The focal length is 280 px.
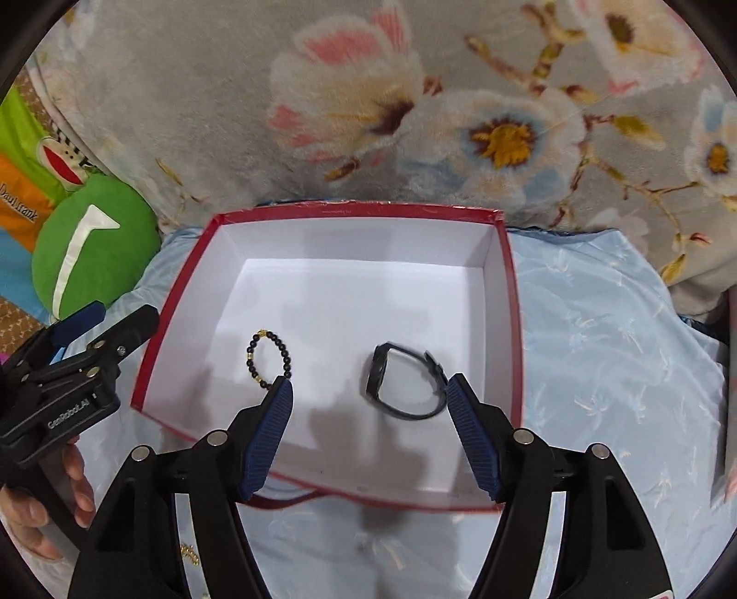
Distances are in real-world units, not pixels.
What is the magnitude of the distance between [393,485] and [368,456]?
36 mm

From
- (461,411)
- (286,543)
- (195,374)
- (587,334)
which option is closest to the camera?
(461,411)

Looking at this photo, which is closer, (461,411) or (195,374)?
(461,411)

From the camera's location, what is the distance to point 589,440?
209mm

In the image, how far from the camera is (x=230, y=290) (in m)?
0.349

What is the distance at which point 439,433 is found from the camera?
237mm

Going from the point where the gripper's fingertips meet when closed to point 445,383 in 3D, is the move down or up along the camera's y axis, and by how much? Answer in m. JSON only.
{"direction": "down", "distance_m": 0.032}

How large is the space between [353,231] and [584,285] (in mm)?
287

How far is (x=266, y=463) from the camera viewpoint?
0.253ft

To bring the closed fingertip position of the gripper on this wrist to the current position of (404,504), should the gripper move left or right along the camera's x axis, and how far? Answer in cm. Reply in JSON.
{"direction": "right", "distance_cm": 1.9}

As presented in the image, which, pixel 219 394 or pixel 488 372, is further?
pixel 219 394

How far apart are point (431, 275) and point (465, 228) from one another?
2.86 inches

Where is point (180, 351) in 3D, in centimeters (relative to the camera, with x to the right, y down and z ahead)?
(-21.2, 4.7, 26.5)

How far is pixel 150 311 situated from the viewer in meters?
0.129

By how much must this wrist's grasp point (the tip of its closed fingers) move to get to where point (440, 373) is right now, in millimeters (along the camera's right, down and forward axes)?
(65, 24, 131)

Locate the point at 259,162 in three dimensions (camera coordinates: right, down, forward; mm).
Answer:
(-150, -197, 326)

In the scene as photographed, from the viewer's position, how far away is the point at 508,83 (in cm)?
17.4

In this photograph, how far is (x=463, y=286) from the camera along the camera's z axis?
0.998ft

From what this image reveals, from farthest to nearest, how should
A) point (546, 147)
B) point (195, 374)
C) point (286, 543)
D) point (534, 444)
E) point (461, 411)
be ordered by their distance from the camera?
point (195, 374), point (546, 147), point (286, 543), point (461, 411), point (534, 444)

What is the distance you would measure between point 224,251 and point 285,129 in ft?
0.559

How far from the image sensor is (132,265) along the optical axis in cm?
43.5

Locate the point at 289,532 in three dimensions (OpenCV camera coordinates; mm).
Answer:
(-74, 206, 196)

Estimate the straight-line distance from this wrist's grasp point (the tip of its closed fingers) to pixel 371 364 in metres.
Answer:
0.128

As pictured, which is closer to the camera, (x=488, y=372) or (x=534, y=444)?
(x=534, y=444)

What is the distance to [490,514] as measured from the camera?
191mm

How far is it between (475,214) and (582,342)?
7.50 inches

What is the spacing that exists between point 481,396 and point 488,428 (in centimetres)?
18.7
